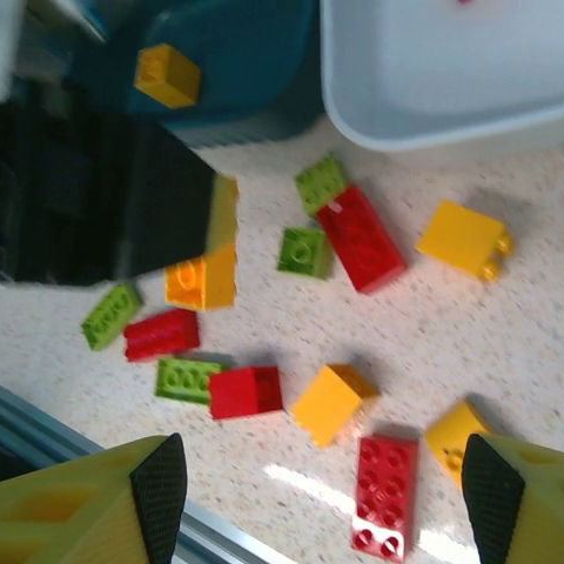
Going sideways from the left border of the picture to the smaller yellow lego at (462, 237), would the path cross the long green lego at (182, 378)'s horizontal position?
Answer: Yes
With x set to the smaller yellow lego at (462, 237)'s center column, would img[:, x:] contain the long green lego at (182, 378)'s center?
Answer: No
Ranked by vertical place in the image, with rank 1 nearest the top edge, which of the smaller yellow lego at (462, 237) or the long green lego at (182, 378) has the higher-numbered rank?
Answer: The long green lego
